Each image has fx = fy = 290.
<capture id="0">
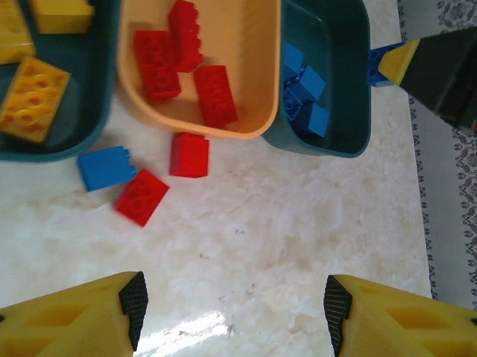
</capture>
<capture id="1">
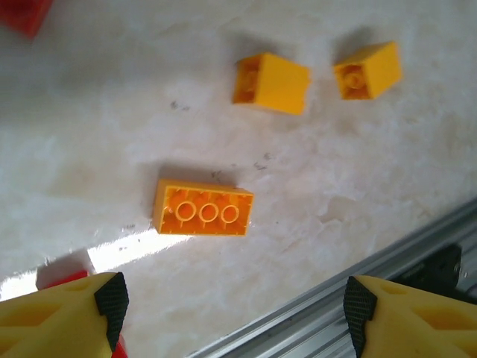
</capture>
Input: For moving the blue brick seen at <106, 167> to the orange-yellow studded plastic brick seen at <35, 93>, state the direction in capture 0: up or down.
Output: up
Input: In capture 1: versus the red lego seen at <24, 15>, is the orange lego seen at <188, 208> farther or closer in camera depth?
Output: farther
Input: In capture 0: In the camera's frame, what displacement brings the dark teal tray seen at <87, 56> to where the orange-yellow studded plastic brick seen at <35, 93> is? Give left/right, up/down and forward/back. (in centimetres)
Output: left: 2.2 cm, down: 4.7 cm and back: 4.0 cm
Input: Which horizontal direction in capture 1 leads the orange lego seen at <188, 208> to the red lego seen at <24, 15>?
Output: left
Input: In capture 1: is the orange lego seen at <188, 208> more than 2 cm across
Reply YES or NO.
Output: YES
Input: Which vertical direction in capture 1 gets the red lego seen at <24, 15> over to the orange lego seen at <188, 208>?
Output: down
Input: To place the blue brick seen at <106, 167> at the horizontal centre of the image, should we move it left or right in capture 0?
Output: right
